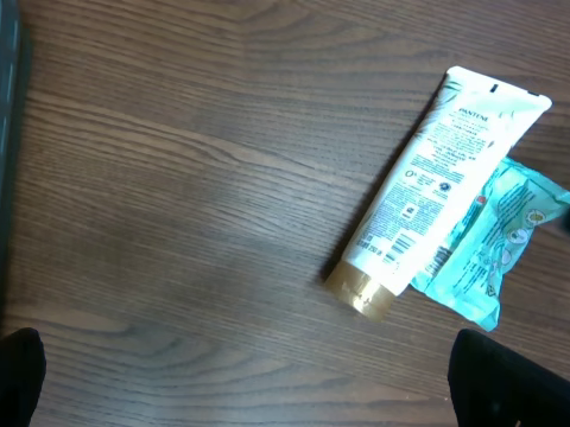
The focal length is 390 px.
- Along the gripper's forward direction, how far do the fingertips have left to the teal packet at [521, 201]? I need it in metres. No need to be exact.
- 0.19 m along the approach axis.
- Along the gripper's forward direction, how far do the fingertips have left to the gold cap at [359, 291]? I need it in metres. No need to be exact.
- 0.15 m along the approach axis.
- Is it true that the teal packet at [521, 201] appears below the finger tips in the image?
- No.
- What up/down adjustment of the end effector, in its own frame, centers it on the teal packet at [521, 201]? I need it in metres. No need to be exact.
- The gripper should go 0.04 m down.
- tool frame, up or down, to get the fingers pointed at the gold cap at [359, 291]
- It's down.
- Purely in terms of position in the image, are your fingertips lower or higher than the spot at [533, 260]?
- The fingertips are lower in the image.
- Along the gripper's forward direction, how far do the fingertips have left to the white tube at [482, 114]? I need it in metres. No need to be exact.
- 0.22 m along the approach axis.
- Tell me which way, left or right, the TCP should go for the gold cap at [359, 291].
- Confirmed: right.
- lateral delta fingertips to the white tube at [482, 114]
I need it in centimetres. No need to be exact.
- It comes to 18 cm right.
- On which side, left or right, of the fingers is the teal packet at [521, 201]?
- From what I can see, right.
